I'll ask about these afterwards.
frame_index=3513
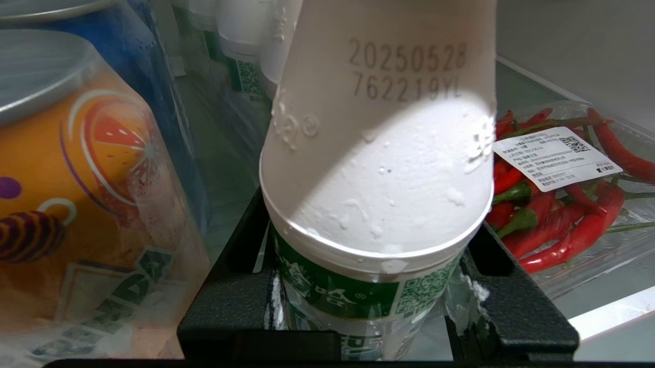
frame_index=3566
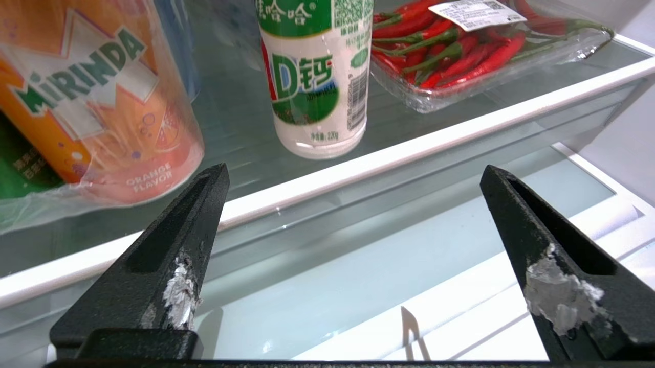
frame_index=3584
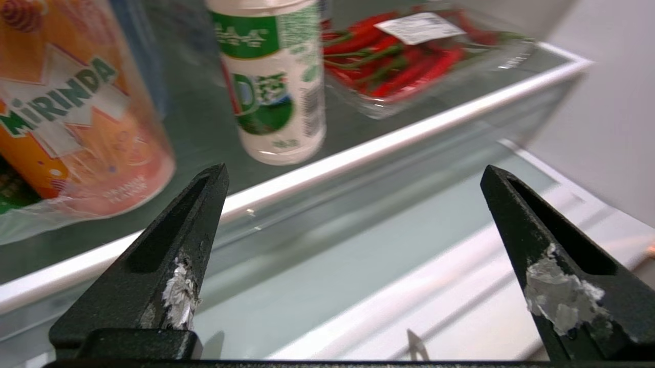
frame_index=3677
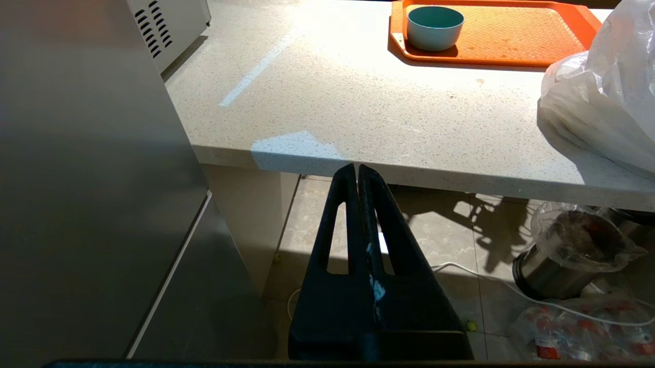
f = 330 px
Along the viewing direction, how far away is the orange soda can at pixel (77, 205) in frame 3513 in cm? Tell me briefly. 6.2 cm from the camera.
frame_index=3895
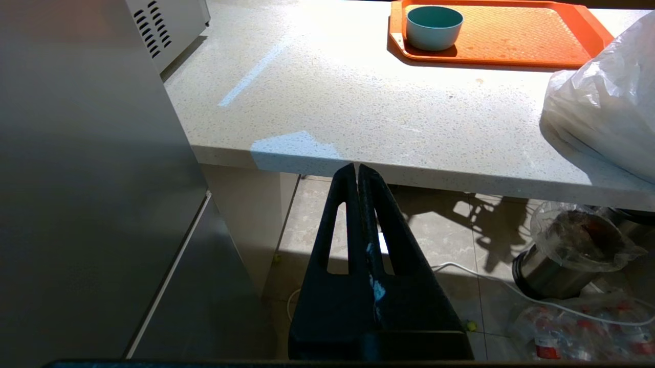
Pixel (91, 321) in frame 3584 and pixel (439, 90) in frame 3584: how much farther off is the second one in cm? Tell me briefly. About 19.4 cm further away.
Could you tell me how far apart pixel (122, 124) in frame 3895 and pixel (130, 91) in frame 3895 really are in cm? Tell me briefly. Somewhere around 3.3 cm.
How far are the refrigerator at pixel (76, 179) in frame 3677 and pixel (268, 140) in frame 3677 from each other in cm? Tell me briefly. It comes to 22.6 cm.
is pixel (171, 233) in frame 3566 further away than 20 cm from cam No
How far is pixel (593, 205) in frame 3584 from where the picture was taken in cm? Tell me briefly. 29.2 cm or so.
